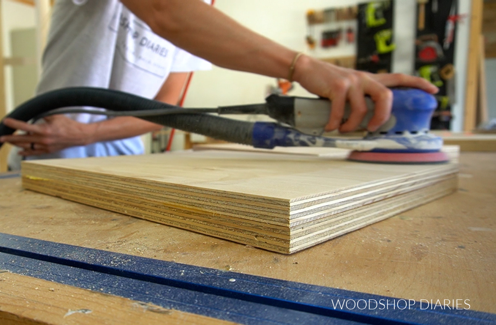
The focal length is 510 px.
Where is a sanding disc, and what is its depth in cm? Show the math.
Position in the image: (398, 157)
Edges: (347, 157), (449, 158)
Span in pixels = sqrt((449 - 347)^2 + (158 - 157)^2) = 102 px
Physical span: about 15.2 cm
Distance = focal length * physical span / span in pixels = 510 * 15.2 / 102 = 76.0 cm
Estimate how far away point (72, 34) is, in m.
0.993
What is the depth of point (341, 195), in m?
0.515
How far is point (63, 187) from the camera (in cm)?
67.4
